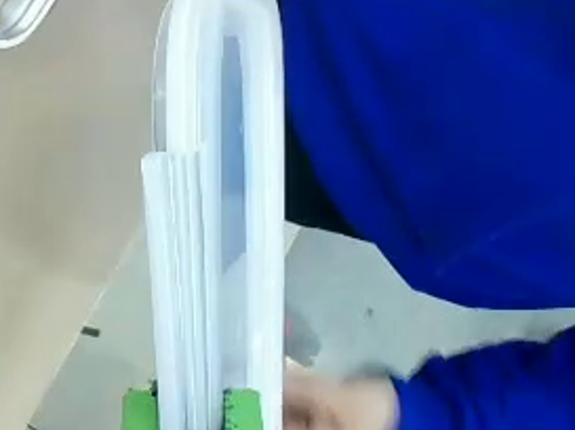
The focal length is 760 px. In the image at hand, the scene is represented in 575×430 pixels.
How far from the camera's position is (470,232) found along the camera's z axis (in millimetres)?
452

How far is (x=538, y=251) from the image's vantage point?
1.401ft

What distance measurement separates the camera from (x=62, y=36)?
43.2cm

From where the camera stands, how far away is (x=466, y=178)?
0.446 metres

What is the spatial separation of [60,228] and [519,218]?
28.1cm

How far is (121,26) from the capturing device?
18.02 inches

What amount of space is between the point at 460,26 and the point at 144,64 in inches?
7.87

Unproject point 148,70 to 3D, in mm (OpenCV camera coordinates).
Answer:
(-88, -94, 481)

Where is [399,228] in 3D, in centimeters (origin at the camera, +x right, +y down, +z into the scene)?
(7.5, 0.9, 50.4)

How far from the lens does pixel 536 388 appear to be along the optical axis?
0.456 meters

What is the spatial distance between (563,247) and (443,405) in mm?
119

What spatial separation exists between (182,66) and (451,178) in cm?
33.1

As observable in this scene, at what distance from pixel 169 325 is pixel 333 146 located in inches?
15.77

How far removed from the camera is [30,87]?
1.403 ft

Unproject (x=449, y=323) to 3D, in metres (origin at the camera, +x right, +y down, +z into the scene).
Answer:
(0.572, 0.373, 2.607)

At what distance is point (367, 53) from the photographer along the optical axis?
1.585ft

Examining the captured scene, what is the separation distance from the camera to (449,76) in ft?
1.451

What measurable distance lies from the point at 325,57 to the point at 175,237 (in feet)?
1.299
